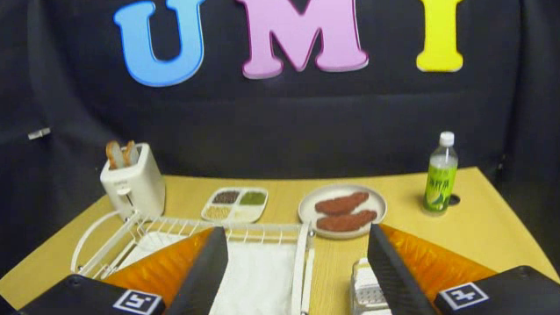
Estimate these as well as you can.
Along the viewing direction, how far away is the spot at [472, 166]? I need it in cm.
It's about 85.5 centimeters away.
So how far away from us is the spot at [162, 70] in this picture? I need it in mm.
Roughly 801 millimeters from the viewpoint.
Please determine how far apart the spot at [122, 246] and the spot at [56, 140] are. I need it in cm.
Looks like 68.8 centimeters.
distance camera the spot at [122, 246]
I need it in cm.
Its depth is about 58.4 centimeters.
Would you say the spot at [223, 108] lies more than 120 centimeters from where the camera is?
Nope
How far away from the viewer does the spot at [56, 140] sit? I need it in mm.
Depth: 907 millimeters.
